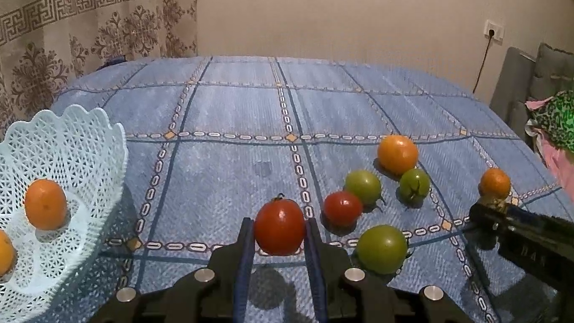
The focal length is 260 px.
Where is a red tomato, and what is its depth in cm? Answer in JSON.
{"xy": [278, 223], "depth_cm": 11.0}
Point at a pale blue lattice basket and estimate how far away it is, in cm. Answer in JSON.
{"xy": [77, 150], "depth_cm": 18.8}
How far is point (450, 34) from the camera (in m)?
0.981
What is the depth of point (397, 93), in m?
0.396
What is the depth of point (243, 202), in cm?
20.0
